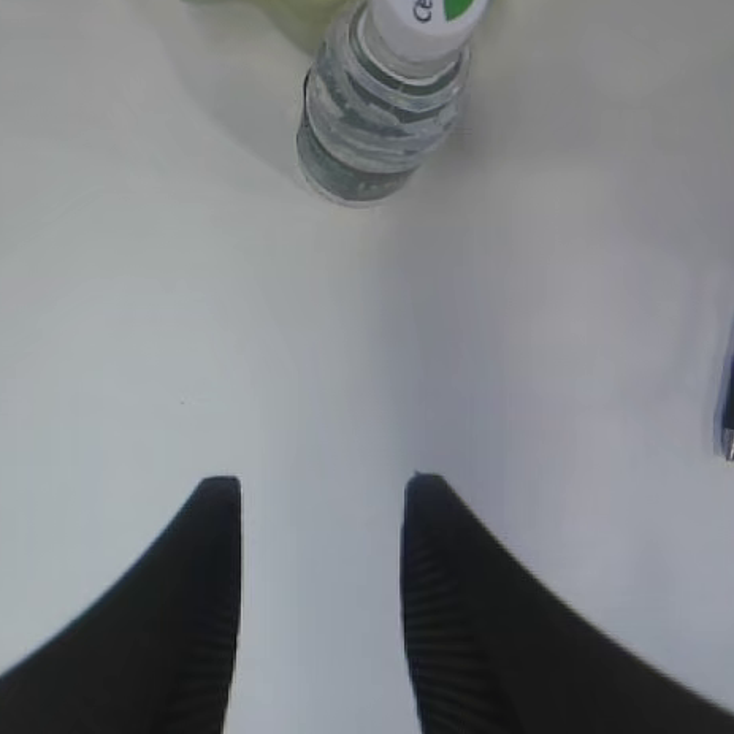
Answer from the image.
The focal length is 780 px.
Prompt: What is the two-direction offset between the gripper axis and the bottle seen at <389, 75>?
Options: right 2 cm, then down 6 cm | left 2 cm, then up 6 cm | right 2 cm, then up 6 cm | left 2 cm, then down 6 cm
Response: right 2 cm, then up 6 cm

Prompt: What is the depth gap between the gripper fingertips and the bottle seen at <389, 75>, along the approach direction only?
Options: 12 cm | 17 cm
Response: 17 cm

